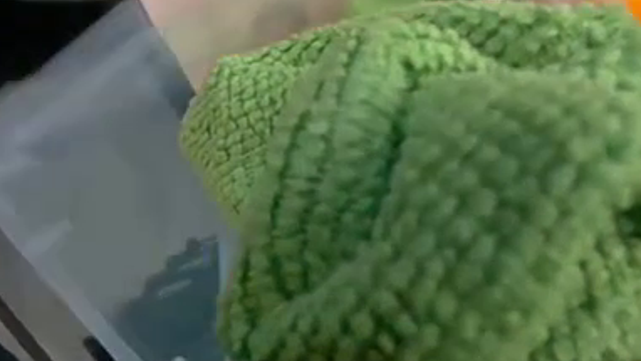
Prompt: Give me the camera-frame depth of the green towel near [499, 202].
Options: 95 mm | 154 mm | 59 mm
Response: 59 mm

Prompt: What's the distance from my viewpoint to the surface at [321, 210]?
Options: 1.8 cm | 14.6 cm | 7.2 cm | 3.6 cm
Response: 7.2 cm

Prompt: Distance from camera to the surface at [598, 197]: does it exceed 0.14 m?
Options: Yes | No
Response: No

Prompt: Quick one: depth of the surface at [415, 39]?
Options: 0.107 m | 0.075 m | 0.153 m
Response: 0.075 m

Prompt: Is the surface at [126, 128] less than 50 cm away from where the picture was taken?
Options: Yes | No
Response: Yes

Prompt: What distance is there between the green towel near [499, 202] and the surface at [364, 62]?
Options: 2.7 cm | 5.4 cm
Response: 2.7 cm

